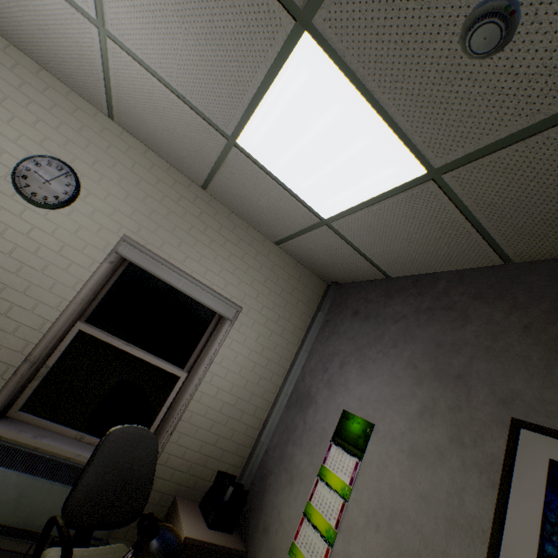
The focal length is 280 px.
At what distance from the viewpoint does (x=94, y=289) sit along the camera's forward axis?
2488 mm

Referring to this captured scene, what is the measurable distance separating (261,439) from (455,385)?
1954mm

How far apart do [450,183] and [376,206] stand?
50cm

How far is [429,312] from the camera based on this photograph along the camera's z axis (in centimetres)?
218

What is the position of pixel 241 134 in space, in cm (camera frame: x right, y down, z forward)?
(-27, -104, 201)

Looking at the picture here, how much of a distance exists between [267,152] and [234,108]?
1.15ft

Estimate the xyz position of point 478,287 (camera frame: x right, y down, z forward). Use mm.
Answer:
(1411, 59, 1977)

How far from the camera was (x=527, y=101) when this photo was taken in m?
1.12

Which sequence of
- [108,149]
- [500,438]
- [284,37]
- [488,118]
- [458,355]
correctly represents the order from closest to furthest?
[488,118]
[284,37]
[500,438]
[458,355]
[108,149]

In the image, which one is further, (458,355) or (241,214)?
(241,214)

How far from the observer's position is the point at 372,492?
1766 millimetres

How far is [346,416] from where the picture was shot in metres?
2.24

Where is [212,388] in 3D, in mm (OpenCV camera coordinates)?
(-683, 1120, 2855)

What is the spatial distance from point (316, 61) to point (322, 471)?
2.64m

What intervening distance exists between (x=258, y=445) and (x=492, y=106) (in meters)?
3.14

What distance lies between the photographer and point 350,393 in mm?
2342

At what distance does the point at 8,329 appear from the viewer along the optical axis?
7.14ft

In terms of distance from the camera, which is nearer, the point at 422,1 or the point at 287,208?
the point at 422,1

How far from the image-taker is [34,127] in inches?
93.3

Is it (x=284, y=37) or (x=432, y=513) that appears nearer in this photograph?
(x=284, y=37)

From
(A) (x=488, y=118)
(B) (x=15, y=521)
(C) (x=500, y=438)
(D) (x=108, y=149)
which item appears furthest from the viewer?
(D) (x=108, y=149)

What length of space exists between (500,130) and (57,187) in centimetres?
308

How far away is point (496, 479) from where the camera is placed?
1350 mm
